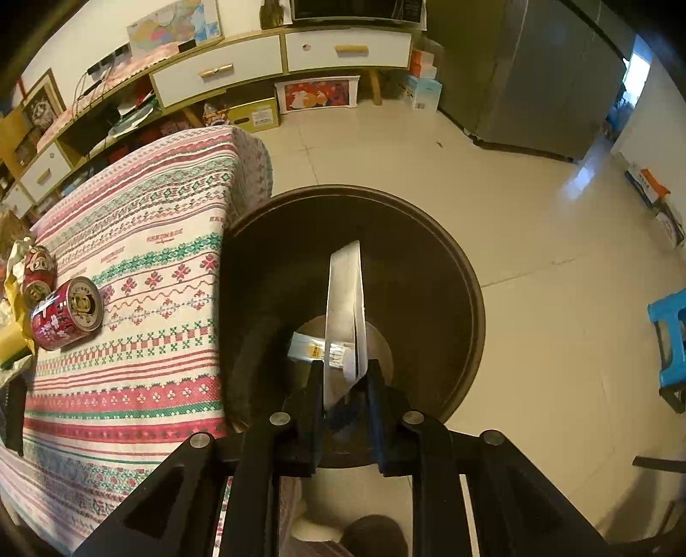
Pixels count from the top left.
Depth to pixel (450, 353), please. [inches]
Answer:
9 inches.
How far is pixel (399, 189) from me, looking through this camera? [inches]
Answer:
26 inches.
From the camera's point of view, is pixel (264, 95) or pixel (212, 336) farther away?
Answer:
Pixel (264, 95).
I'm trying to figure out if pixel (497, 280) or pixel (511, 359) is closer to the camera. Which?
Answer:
Pixel (511, 359).
